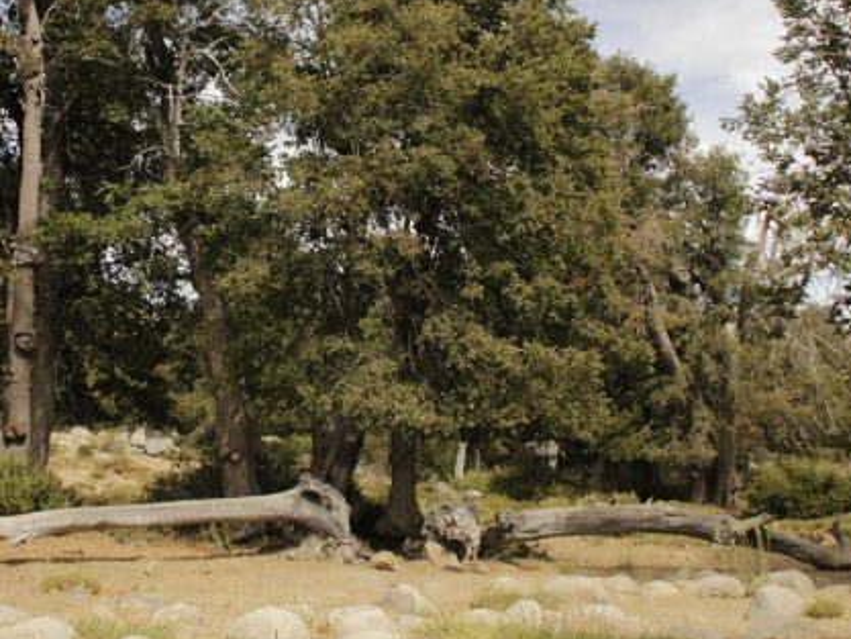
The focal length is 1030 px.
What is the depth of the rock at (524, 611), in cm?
1061.7
